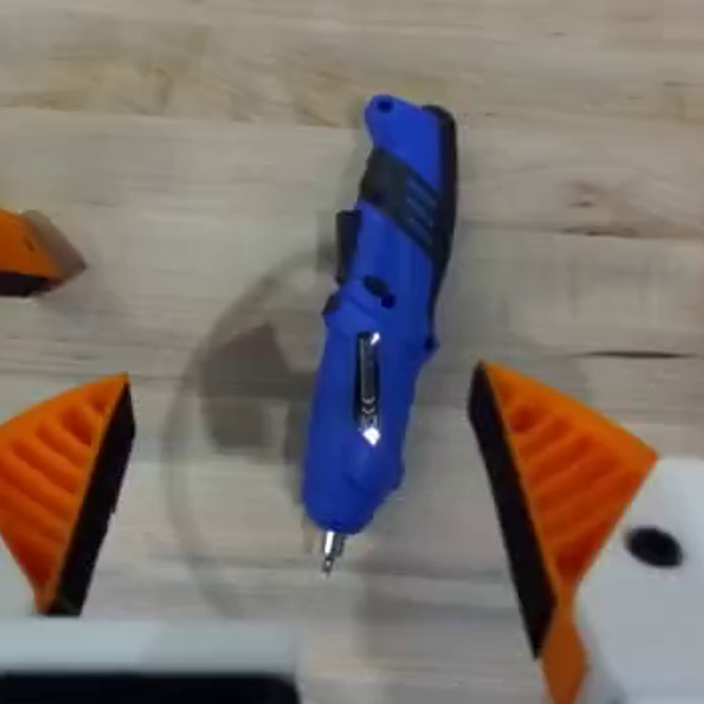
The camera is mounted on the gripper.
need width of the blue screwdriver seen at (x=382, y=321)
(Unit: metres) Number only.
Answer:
0.053
